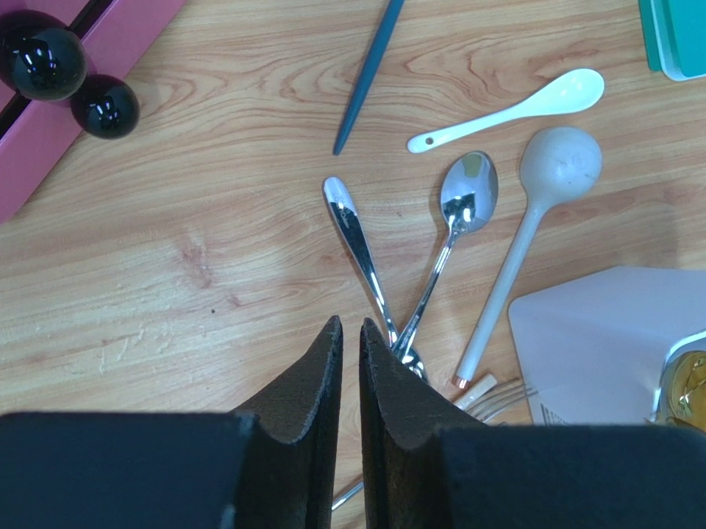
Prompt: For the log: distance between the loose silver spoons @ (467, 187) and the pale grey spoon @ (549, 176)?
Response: 4.8cm

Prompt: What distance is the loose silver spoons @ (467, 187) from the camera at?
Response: 29.4cm

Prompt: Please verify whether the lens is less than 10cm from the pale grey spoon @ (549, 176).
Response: Nope

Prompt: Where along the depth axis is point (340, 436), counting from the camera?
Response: 29.8cm

